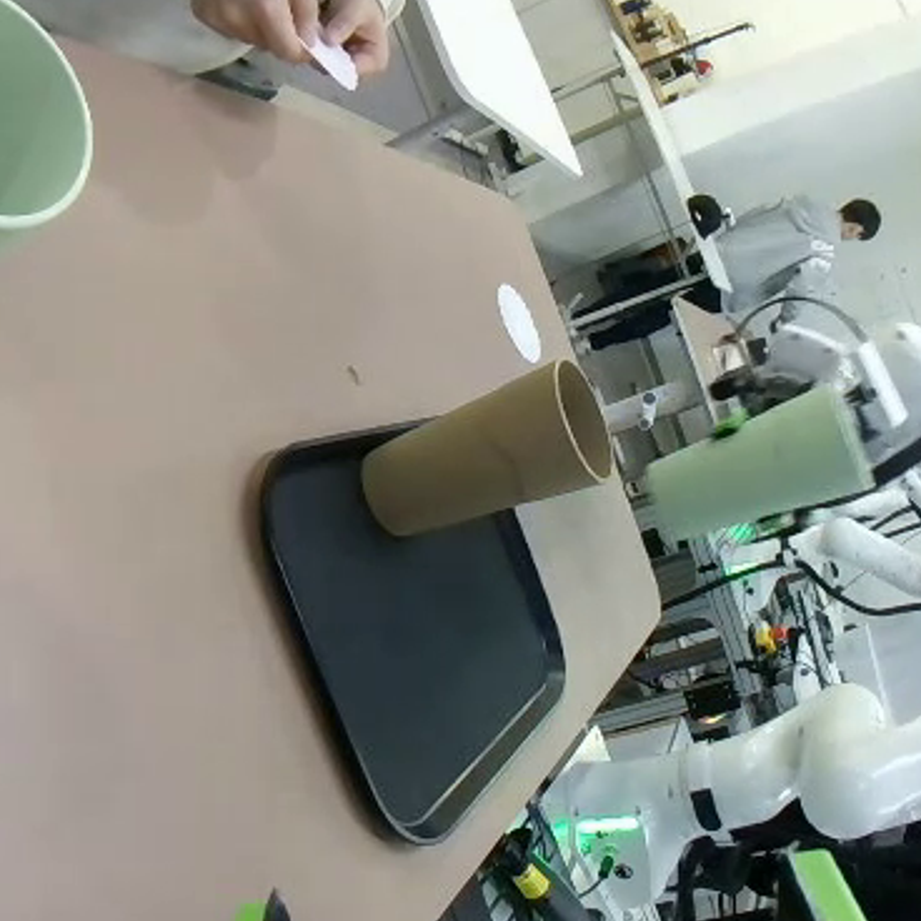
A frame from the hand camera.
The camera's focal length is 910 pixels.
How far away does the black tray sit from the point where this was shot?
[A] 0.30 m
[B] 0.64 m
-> B
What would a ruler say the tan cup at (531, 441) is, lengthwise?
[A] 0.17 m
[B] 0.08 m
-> A
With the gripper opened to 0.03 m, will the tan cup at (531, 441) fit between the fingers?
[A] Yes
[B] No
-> B
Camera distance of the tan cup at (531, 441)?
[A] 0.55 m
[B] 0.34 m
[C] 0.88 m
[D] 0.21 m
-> A
